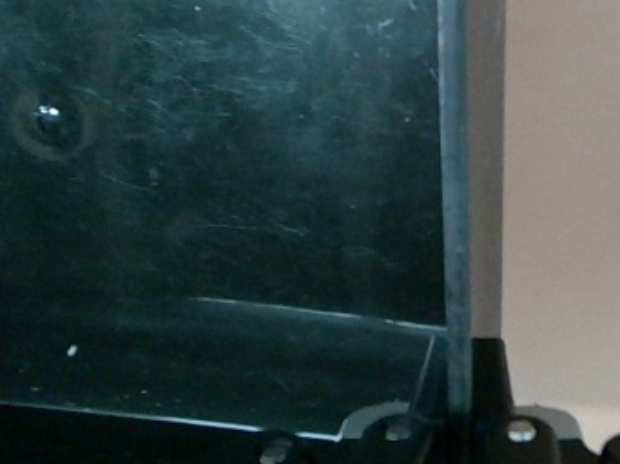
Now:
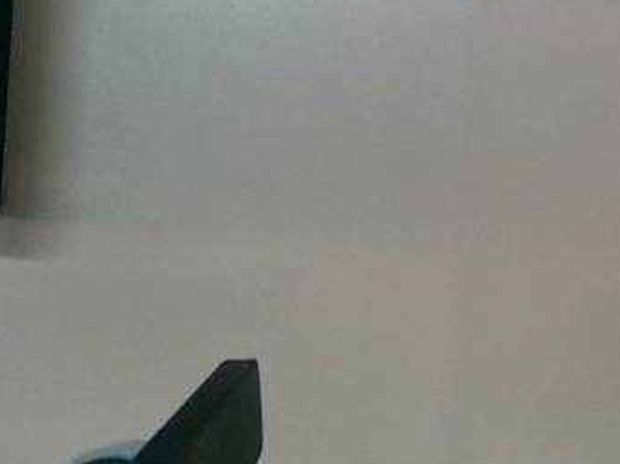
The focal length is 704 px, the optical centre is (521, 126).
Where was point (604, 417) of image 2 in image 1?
out of view
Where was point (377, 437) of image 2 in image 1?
out of view
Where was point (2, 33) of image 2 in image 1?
out of view
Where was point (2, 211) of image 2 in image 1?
out of view
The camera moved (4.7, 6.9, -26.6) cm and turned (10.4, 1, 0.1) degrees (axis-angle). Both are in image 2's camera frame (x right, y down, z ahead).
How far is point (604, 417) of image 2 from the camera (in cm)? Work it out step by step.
In image 1: out of view, so can't triangulate
Depth ≈ 60.2 cm
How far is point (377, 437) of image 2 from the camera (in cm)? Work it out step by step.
In image 1: out of view, so can't triangulate
Depth ≈ 61.1 cm
